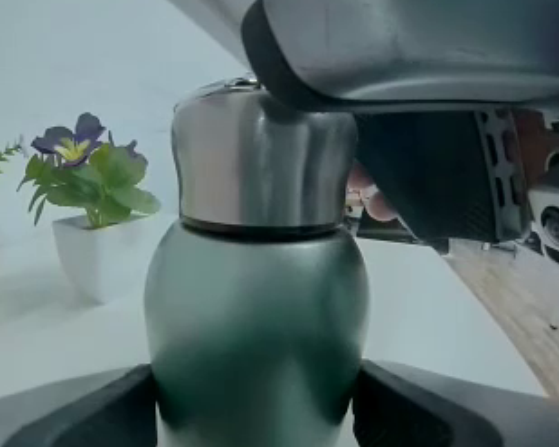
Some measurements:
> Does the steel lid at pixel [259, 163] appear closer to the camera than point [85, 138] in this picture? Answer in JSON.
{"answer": true}
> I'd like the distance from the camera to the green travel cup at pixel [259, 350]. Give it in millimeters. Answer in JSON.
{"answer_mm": 56}
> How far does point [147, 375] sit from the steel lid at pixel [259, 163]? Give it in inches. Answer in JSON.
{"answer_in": 3}
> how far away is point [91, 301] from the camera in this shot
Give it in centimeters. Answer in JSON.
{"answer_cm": 20}
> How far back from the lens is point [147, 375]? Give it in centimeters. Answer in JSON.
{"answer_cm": 7}
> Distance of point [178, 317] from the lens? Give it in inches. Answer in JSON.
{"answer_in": 2}
